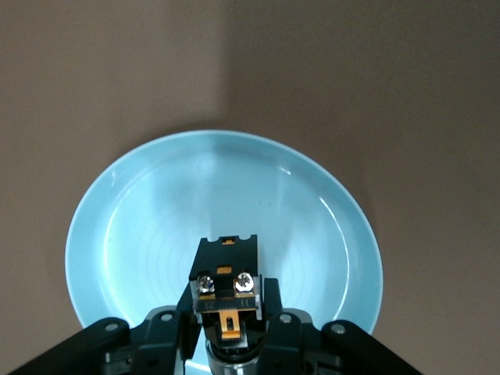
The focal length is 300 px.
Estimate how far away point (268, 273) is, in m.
0.18
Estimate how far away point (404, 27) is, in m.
0.15
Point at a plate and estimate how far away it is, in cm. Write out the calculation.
Position in the image: (188, 187)
Edge pixels: (70, 227), (372, 233)
Span in the image = √((372 − 70)² + (233 − 227)²) = 302 px
Actual span ≈ 16.8 cm
Distance = focal length × actual span / span in the image = 300 × 16.8 / 302 = 16.7 cm
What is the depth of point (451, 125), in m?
0.16
